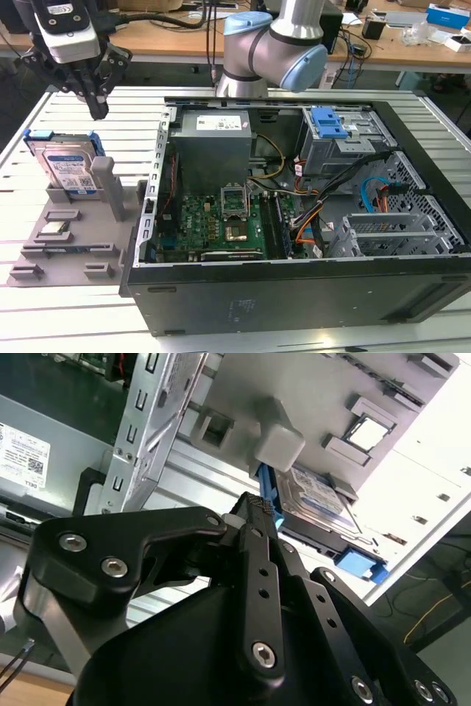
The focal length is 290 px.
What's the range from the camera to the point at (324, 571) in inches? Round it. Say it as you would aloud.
five inches
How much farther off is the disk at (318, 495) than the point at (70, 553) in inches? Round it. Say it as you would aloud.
nine inches
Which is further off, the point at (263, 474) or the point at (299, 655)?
the point at (263, 474)
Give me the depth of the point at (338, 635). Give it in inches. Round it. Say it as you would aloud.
three inches
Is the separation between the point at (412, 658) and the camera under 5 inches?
yes
